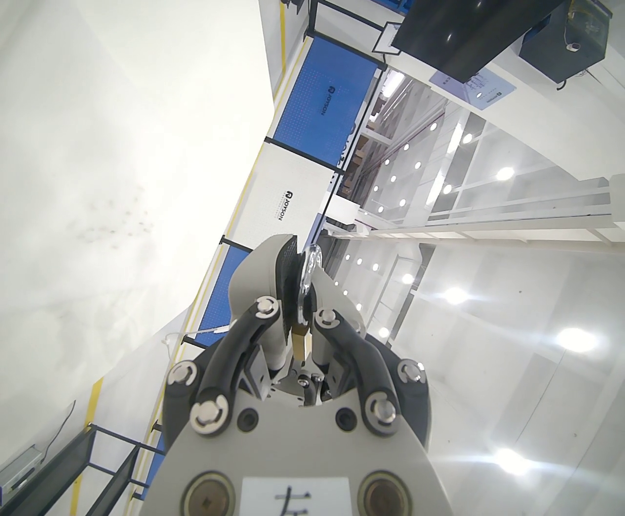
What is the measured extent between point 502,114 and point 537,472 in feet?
20.734

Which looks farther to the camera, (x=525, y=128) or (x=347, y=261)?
(x=347, y=261)

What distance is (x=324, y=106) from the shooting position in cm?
286.9

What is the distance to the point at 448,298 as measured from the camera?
689.6 centimetres

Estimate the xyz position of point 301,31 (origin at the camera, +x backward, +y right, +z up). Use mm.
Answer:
(-2543, -23, 2615)

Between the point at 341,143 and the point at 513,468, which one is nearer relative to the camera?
the point at 341,143

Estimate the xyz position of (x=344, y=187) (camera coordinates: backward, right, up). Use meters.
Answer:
(-9.711, 1.737, 2.954)

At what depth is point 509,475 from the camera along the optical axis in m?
4.169

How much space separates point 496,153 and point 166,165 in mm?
8776

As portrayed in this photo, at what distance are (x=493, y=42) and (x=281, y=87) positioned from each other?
213.6 centimetres

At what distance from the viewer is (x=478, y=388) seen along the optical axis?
5.375 meters

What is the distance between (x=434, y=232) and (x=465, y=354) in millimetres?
3586

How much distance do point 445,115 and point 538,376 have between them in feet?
27.667

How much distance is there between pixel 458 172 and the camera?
748.6 cm

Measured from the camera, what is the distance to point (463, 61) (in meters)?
1.885

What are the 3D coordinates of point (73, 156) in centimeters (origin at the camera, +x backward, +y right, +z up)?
(-16.0, -17.0, 7.5)

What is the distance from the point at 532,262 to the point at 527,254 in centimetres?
22.7

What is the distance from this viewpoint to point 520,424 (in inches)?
172.78

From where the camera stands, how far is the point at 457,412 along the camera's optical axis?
5.377 m

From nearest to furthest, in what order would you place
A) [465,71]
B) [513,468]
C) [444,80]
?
[465,71] < [444,80] < [513,468]

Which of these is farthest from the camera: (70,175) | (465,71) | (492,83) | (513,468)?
(513,468)

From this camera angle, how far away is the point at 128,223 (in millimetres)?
254
